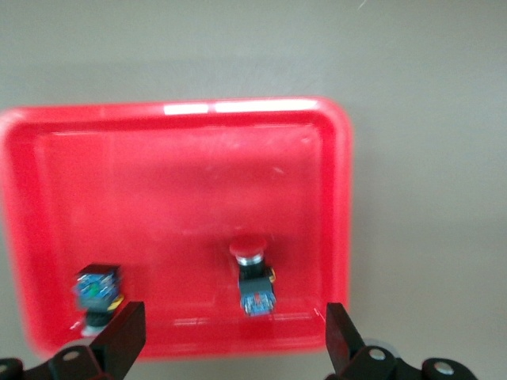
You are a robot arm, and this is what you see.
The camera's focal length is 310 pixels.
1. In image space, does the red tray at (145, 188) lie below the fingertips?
No
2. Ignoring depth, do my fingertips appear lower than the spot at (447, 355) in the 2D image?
No
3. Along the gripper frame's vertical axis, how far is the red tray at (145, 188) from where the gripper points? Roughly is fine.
Up 5 cm
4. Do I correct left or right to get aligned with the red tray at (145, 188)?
Left
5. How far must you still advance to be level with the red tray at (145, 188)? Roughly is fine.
15 cm
